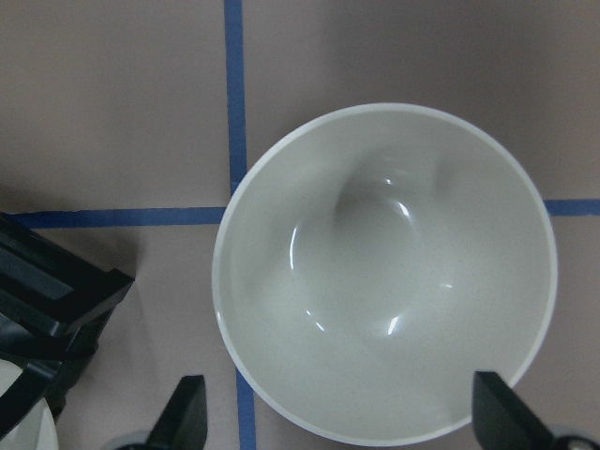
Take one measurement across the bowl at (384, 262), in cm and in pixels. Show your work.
Real span ≈ 14.8 cm
Edge pixels: (249, 383), (518, 163)
Apparent span = √((518 − 249)² + (383 − 163)²) = 348 px
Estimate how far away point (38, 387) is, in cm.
22.6
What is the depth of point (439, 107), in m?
0.25
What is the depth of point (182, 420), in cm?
11.9
